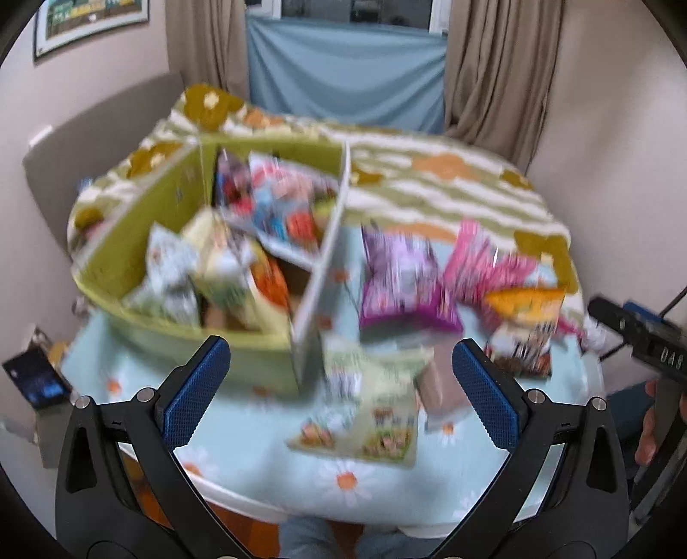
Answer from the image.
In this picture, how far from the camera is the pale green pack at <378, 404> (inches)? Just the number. 7.1
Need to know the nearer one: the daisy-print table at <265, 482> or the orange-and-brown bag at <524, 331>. daisy-print table
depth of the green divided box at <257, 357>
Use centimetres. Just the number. 16.7
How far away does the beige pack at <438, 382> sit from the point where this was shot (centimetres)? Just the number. 23.2
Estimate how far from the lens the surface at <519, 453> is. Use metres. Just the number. 0.043
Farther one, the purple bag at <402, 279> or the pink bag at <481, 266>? pink bag
